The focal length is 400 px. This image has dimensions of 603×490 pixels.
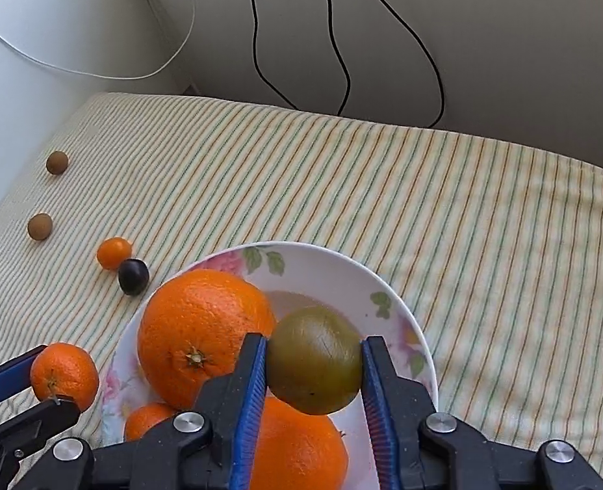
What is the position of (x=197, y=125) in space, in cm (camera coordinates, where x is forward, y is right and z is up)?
(35.1, -9.6, 11.0)

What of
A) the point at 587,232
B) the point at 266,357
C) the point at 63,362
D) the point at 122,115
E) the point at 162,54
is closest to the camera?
the point at 266,357

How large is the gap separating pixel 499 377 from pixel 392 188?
5.58 inches

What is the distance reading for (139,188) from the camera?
0.33m

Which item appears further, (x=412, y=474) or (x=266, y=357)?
(x=266, y=357)

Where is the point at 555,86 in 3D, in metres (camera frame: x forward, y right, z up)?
(0.326, 0.259, 0.163)

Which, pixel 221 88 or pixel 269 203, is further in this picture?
pixel 221 88

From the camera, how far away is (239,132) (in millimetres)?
332

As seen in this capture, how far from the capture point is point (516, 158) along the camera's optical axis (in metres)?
0.25

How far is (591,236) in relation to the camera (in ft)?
0.67

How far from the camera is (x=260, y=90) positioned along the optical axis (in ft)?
1.74

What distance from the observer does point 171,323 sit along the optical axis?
0.565 feet

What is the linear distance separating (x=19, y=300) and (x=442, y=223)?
0.36 meters

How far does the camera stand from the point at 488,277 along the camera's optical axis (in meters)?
0.21

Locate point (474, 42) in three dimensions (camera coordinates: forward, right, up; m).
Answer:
(0.340, 0.173, 0.205)

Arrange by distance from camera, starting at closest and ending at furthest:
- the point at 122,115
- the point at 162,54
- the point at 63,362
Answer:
1. the point at 63,362
2. the point at 122,115
3. the point at 162,54

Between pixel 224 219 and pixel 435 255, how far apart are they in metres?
0.15

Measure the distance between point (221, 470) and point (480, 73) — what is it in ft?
1.41

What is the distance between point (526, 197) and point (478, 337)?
0.338ft

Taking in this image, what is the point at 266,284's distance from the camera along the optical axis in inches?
8.94

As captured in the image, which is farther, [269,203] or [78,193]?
[78,193]

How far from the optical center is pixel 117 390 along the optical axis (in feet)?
0.66

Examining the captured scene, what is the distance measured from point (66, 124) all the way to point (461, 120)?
50.1 cm
